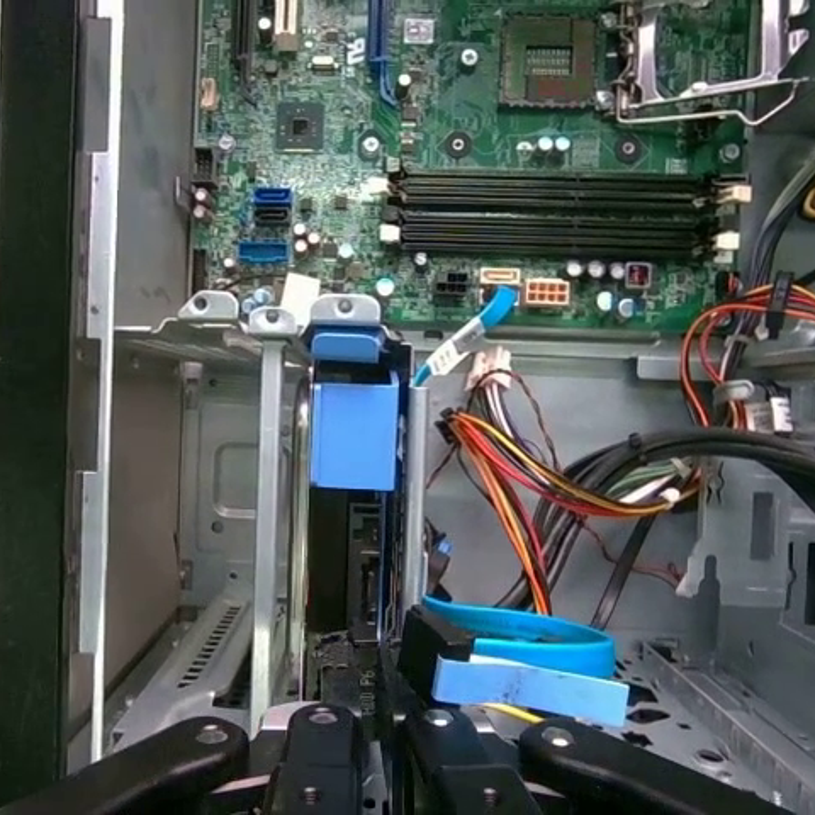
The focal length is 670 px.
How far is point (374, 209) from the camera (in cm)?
30.3
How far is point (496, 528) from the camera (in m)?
0.317
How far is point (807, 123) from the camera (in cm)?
29.0
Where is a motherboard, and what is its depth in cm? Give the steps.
Pixel: (416, 153)
Edges: (196, 156), (743, 167)
Apparent size = sqrt((743 - 196)^2 + (167 - 156)^2) = 547 px
Actual size ≈ 24.2 cm
Distance from the camera = focal length * actual size / apparent size = 670 * 24.2 / 547 = 29.6 cm
